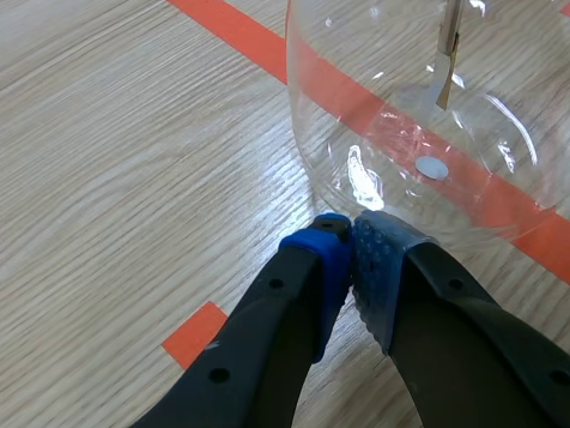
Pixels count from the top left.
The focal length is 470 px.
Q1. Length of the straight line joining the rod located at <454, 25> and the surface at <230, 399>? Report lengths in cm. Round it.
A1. It's about 11 cm.

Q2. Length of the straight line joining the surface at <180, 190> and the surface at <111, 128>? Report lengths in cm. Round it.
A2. It's about 5 cm.

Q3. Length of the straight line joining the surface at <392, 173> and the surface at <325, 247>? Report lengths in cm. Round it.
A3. It's about 7 cm.

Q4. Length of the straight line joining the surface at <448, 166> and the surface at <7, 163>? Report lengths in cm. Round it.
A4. It's about 18 cm.

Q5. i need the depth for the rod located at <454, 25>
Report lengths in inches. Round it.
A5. 5 in, roughly.

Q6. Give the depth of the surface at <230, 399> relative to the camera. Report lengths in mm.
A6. 62 mm or so.

